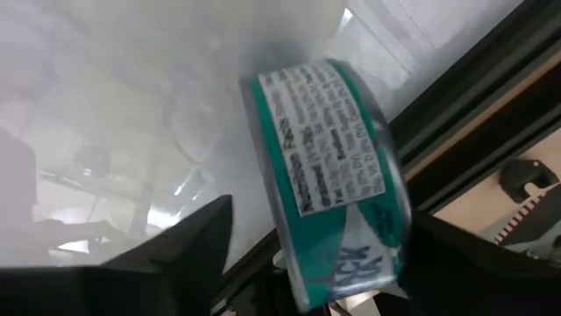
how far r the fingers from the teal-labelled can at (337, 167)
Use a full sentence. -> The Euclidean distance from the gripper fingertips to the teal-labelled can at (337, 167) is 4.2 centimetres.
